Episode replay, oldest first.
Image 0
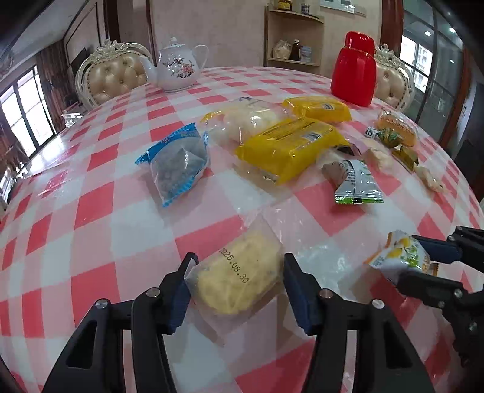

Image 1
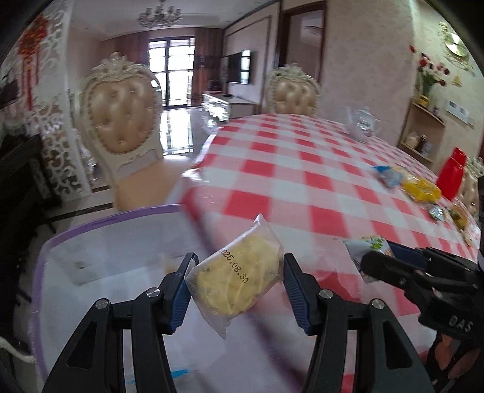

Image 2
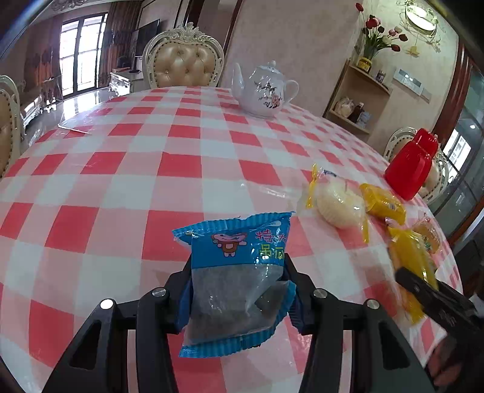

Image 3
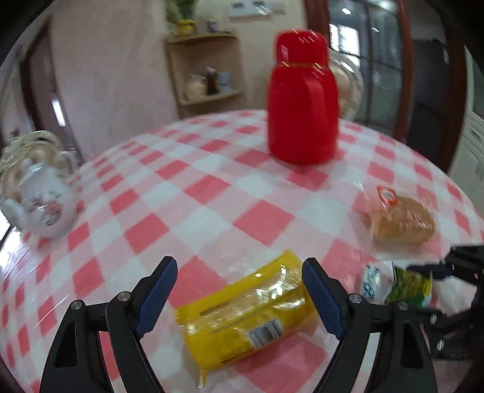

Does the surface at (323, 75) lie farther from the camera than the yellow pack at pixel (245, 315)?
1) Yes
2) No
1
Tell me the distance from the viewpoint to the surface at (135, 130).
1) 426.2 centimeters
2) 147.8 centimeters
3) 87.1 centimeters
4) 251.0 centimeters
3
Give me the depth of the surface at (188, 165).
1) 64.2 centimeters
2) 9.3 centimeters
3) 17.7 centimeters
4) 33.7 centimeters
4
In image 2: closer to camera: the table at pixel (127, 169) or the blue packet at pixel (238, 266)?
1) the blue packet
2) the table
1
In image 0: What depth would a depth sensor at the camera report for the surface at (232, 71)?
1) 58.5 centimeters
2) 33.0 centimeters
1
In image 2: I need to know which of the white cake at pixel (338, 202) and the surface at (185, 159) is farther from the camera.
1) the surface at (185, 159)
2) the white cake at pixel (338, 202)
1
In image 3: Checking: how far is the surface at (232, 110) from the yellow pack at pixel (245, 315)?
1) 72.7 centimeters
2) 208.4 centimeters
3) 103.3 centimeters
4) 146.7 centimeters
3
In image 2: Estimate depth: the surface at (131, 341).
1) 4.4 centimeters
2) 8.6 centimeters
2
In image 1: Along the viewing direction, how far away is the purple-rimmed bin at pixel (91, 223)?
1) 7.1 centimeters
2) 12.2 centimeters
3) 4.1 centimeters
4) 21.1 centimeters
4
